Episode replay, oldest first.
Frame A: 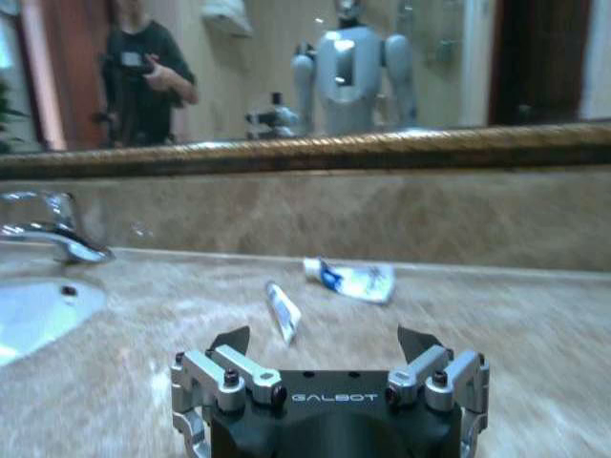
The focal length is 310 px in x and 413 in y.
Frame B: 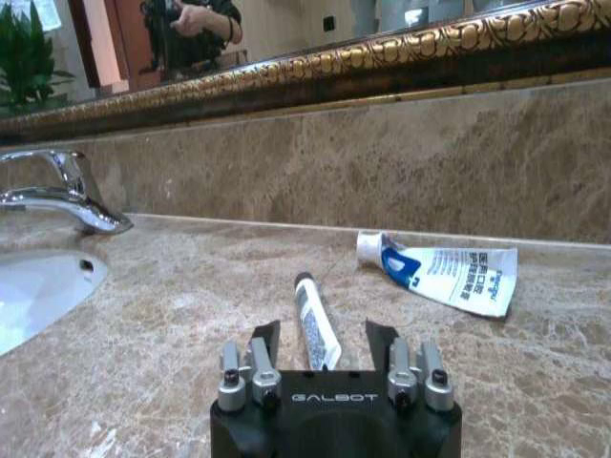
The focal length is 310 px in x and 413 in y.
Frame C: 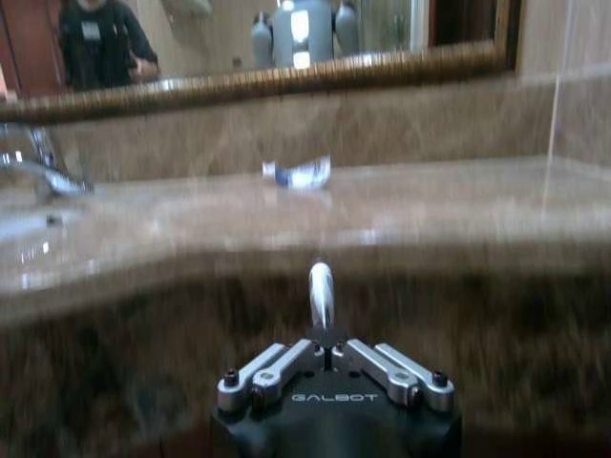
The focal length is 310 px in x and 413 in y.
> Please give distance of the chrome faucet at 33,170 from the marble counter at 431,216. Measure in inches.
31.3 inches
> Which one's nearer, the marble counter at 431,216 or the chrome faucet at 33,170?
the marble counter
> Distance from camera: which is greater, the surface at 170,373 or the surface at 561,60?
the surface at 561,60
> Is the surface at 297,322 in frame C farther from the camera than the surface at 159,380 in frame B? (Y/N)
Y
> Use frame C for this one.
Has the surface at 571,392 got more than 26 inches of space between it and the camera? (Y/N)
N
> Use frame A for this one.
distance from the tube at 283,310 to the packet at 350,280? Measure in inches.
4.6 inches
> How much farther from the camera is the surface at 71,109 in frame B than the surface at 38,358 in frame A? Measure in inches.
11.4 inches
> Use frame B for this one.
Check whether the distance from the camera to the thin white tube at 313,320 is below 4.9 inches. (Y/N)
N
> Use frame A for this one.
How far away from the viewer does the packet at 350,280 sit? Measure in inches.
17.5 inches
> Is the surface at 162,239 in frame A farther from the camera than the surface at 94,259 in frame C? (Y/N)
Y
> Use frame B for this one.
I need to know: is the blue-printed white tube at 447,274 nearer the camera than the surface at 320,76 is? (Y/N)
Y
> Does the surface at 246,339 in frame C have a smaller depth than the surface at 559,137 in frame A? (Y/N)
Y
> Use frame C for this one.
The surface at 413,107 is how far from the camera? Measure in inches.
23.5 inches
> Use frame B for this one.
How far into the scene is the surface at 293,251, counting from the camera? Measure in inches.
15.9 inches
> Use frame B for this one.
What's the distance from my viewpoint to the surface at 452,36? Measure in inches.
12.4 inches
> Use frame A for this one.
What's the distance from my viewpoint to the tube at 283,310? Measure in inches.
14.8 inches
